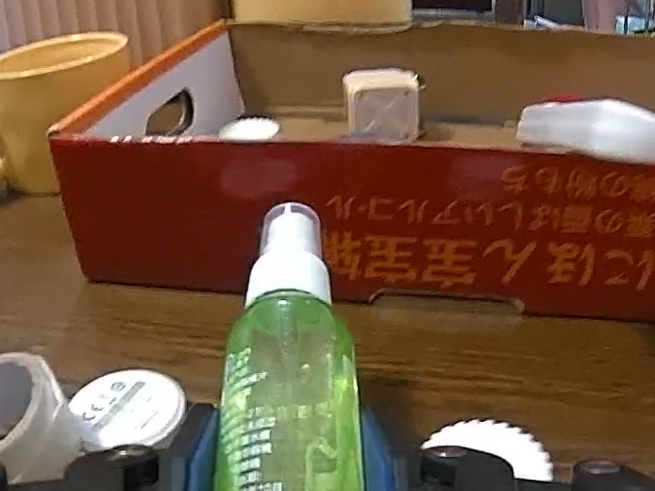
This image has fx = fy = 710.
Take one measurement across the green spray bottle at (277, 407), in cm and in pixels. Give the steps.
True size ≈ 2.7 cm
Edge pixels: (219, 407), (360, 407)
Size in the image = 360 - 219 = 141 px
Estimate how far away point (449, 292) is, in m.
0.265
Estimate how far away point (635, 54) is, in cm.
40.0
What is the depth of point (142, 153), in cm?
26.4
